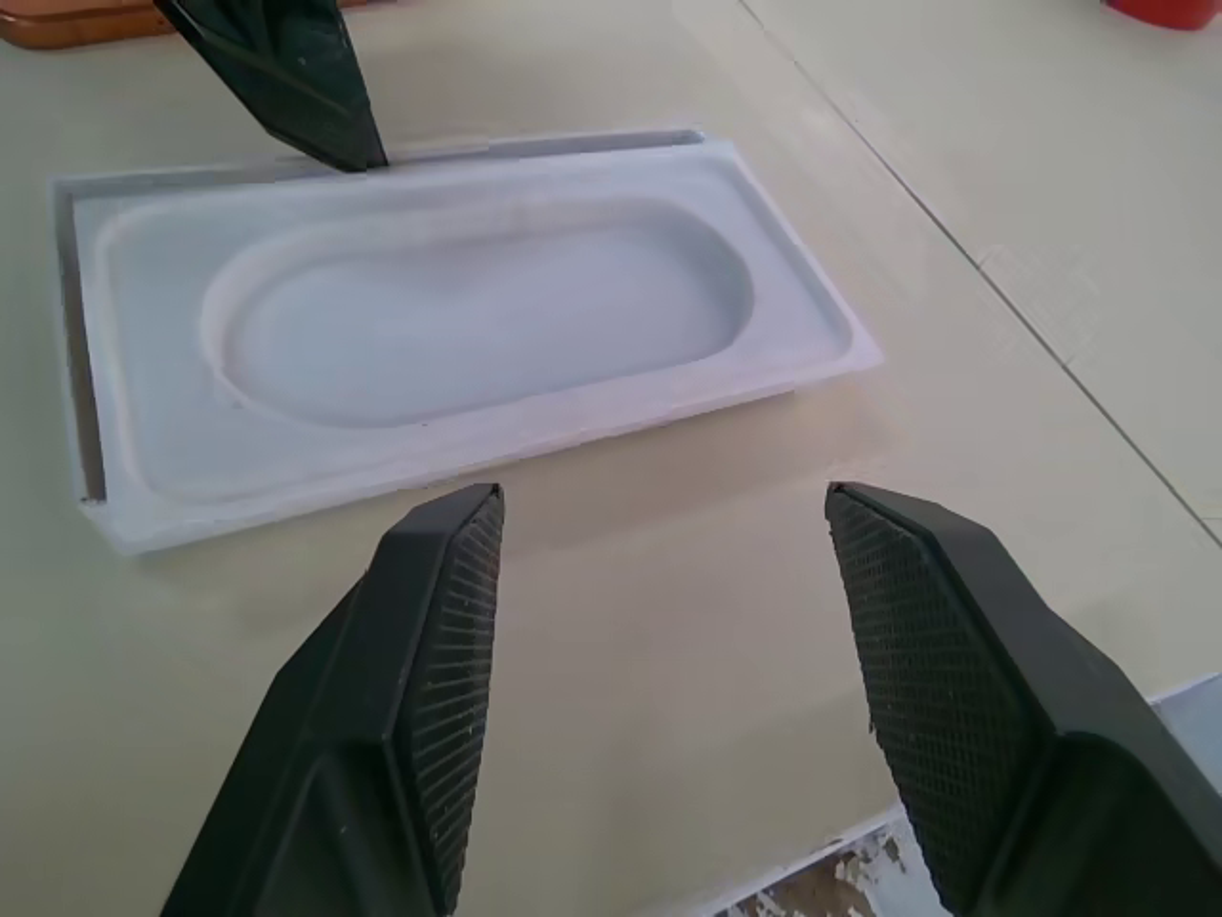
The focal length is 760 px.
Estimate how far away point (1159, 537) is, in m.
0.232
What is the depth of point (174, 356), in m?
0.173
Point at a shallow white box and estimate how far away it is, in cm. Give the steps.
Position in the image: (291, 344)
Opposite edges: (68, 368), (845, 304)
Size in pixels = √((845 - 68)² + (368 - 304)²) = 780 px
Real size ≈ 20.4 cm
Depth = focal length · real size / size in pixels = 760 · 20.4 / 780 = 19.9 cm
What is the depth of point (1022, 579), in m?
0.069
